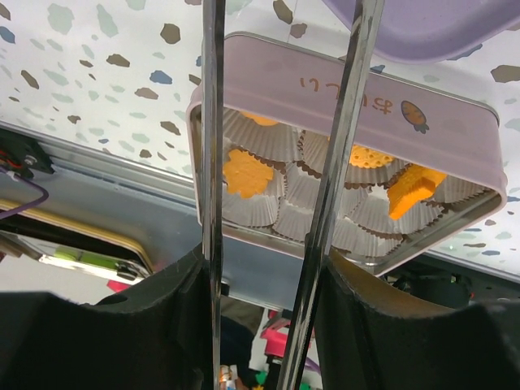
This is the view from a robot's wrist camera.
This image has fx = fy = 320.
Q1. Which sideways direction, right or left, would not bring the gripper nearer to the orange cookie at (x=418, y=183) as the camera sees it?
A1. Left

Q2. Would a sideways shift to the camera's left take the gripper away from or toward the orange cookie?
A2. Away from

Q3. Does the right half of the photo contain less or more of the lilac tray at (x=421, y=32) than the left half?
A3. More

